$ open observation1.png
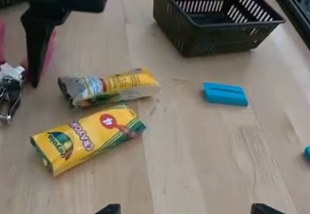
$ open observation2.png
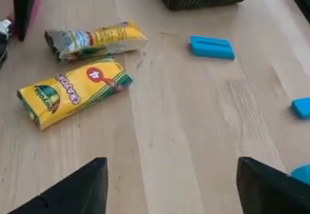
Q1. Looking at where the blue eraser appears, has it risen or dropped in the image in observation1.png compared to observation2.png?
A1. dropped

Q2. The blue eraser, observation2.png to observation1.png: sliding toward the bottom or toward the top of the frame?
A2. toward the bottom

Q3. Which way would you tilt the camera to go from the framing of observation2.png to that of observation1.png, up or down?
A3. up

